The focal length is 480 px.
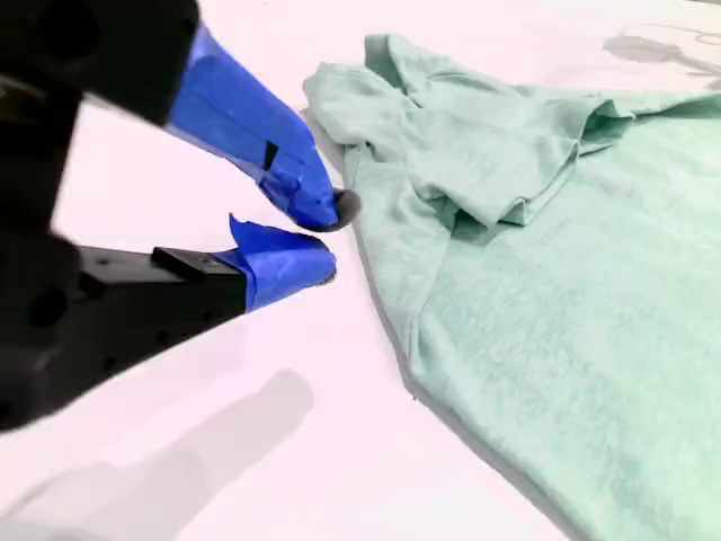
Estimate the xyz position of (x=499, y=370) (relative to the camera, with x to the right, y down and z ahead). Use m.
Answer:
(0.037, 0.039, 0.156)

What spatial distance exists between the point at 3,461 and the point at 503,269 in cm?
17.3

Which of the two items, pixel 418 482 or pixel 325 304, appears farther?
pixel 325 304

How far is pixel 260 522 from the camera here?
4.74 inches

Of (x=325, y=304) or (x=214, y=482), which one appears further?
(x=325, y=304)

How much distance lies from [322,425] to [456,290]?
3.00 inches

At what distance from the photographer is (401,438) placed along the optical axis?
5.43 inches

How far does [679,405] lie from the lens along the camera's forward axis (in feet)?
0.477

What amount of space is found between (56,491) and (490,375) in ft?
0.402

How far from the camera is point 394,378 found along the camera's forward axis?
155 mm

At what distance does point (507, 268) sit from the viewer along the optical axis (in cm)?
19.8

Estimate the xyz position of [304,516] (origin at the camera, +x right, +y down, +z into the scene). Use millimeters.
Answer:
(-20, 69, 121)

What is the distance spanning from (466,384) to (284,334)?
0.066 meters

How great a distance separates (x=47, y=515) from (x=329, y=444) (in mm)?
70

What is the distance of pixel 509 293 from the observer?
7.32 inches

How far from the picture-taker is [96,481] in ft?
0.424

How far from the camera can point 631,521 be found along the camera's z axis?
0.118 meters

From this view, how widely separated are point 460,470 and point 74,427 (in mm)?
110

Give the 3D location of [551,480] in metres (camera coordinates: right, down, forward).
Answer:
(0.043, 0.062, 0.127)

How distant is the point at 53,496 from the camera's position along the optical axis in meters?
0.126
